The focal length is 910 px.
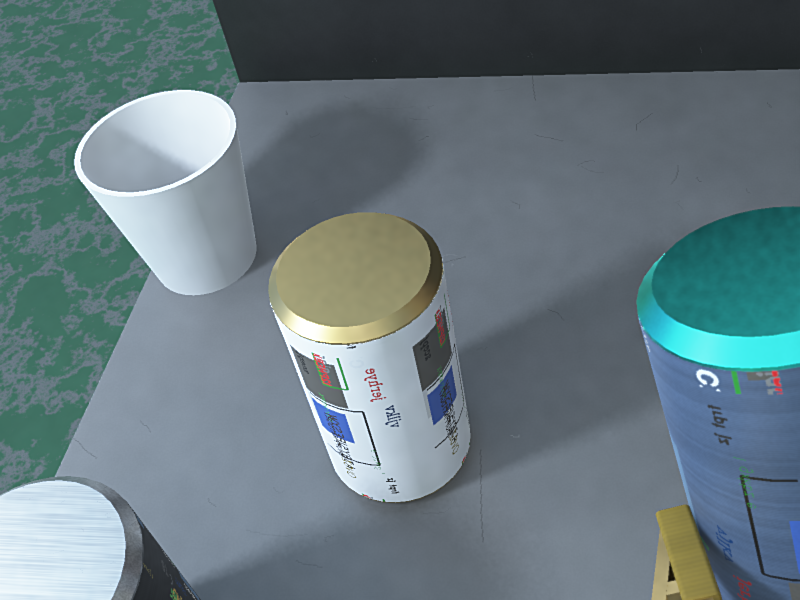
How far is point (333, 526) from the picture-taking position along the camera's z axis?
402 millimetres

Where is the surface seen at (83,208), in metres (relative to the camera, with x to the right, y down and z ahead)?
(-0.605, -0.175, 1.730)

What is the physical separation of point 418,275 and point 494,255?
17.6 centimetres

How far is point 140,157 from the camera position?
0.506 meters

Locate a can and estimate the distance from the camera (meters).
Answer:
[375, 352], 0.321 meters

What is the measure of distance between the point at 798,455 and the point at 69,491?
0.228 m

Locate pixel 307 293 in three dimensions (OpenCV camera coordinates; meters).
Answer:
(-0.034, -0.002, 0.329)

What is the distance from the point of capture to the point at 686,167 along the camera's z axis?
0.520 metres

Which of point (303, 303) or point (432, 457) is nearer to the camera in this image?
point (303, 303)

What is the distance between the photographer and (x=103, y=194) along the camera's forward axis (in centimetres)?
44.3

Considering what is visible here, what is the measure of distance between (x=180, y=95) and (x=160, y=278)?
0.333ft

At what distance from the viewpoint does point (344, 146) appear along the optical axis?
1.899 ft

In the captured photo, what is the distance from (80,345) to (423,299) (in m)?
1.290

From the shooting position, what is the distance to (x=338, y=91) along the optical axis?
24.39 inches

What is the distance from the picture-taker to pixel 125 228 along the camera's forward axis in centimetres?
46.8

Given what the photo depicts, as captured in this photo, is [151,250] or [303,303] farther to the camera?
[151,250]

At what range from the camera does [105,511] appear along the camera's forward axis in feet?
0.966

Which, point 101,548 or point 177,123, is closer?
point 101,548
